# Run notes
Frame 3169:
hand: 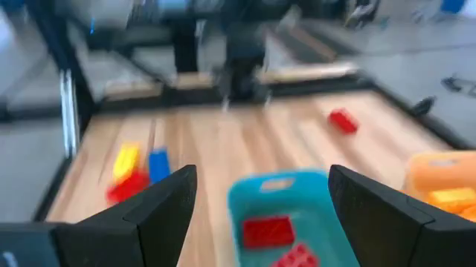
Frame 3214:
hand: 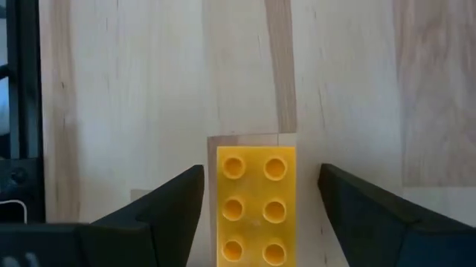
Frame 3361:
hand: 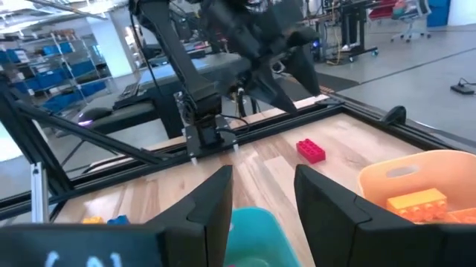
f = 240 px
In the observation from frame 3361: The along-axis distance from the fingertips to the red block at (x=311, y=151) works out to 34.3cm.
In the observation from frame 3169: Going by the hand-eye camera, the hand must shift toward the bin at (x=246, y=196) down.
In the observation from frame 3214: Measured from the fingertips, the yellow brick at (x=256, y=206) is 2.9cm away.
